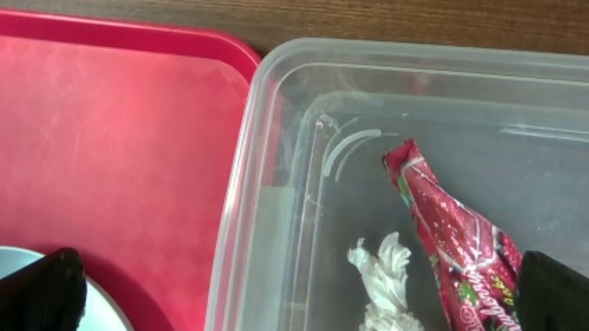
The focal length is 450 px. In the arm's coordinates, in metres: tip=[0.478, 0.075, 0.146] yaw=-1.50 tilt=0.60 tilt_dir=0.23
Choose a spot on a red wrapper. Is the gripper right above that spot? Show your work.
Red wrapper: pixel (474, 254)
Going straight down, the gripper lands at: (328, 217)
Error right in the image ≈ 0.070 m
Error up in the image ≈ -0.014 m
Image right, in the arm's axes = (cos(yaw), sin(yaw)) = (cos(-1.50), sin(-1.50)) = (0.071, -0.997)
Image up, in the arm's axes = (-sin(yaw), cos(yaw)) = (0.997, 0.071)
Move = error right × image right + error up × image up = 0.070 × (0.071, -0.997) + (-0.014) × (0.997, 0.071) = (-0.009, -0.071) m
Target = tip + move = (0.478, 0.075) + (-0.009, -0.071) = (0.469, 0.004) m
Distance to move = √((-0.009)² + (-0.071)²) = 0.072 m
Lined up (within 0.02 m)? 0.072 ≥ 0.02, so no
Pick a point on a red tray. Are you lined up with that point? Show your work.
Red tray: pixel (49, 122)
Going straight down, the gripper lands at: (328, 217)
Error right in the image ≈ -0.172 m
Error up in the image ≈ 0.052 m
Image right, in the arm's axes = (cos(yaw), sin(yaw)) = (cos(-1.50), sin(-1.50)) = (0.071, -0.997)
Image up, in the arm's axes = (-sin(yaw), cos(yaw)) = (0.997, 0.071)
Move = error right × image right + error up × image up = -0.172 × (0.071, -0.997) + 0.052 × (0.997, 0.071) = (0.040, 0.175) m
Target = tip + move = (0.478, 0.075) + (0.040, 0.175) = (0.518, 0.250) m
Distance to move = √(0.040² + 0.175²) = 0.180 m
Lined up (within 0.02 m)? 0.180 ≥ 0.02, so no
